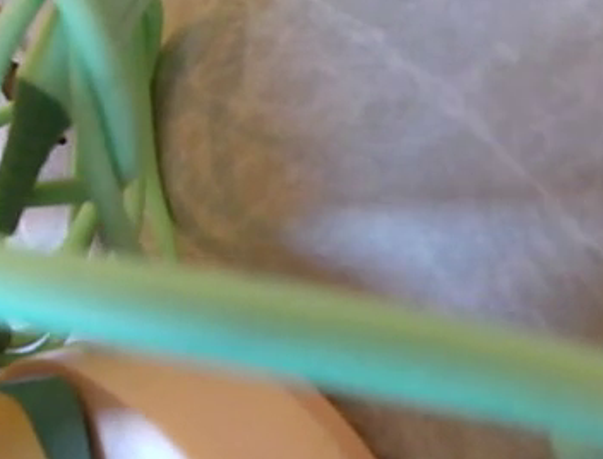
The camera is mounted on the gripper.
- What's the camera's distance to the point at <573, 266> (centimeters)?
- 7.9 cm
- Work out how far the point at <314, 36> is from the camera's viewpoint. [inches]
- 4.0 in
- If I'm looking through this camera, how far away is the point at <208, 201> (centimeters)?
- 11.9 cm
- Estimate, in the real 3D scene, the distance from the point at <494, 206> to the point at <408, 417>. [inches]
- 1.2 in
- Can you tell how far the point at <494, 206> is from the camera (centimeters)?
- 8.5 cm
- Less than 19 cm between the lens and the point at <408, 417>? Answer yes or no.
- yes
